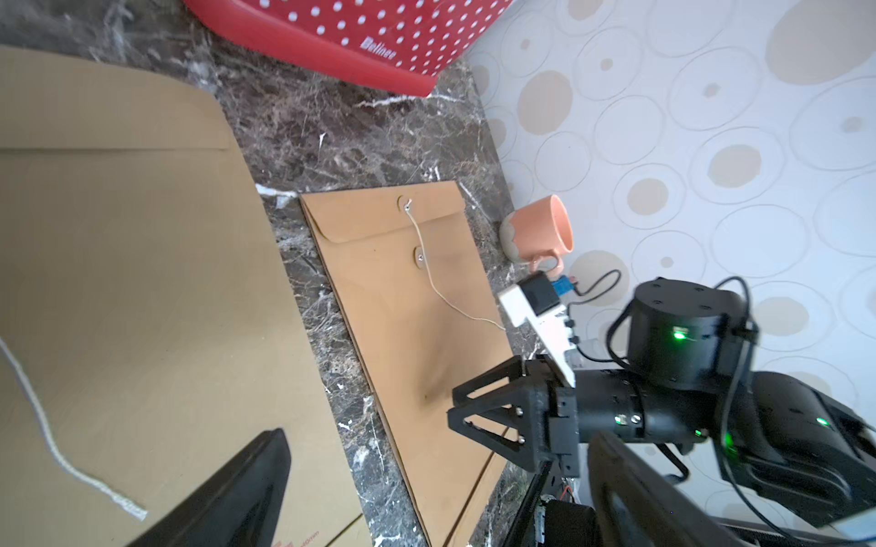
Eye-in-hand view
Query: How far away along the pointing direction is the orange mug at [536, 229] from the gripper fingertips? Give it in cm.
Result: 38.3 centimetres
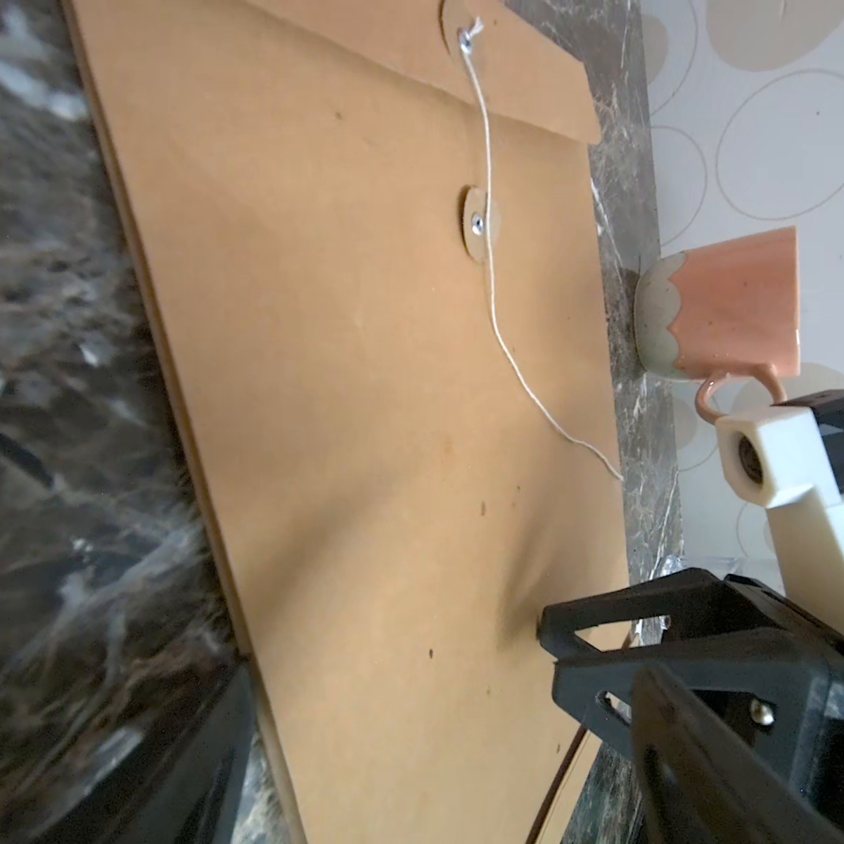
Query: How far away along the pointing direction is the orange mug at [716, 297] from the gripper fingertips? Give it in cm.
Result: 24.2 centimetres
